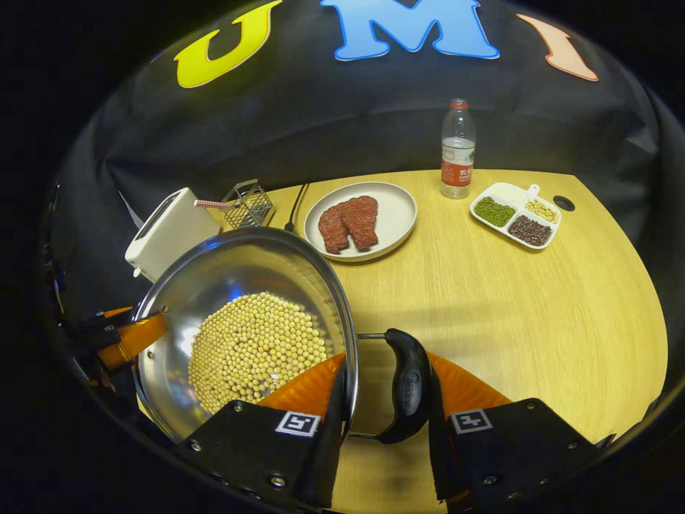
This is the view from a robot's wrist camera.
**Question:** whether the spot at (422, 177) is farther from the viewer than the rounded light wooden tabletop at pixel (529, 300)
Format: JSON
**Answer:** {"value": true}

**Question:** whether the spot at (365, 178) is farther from the viewer than the creased black cloth wall at pixel (365, 121)
Format: JSON
**Answer:** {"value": true}

**Question:** whether the spot at (323, 290) is farther from the viewer than the spot at (469, 315)
Format: JSON
**Answer:** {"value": false}

**Question:** whether the spot at (262, 306) is farther from the viewer than the spot at (346, 175)
Format: JSON
**Answer:** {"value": false}

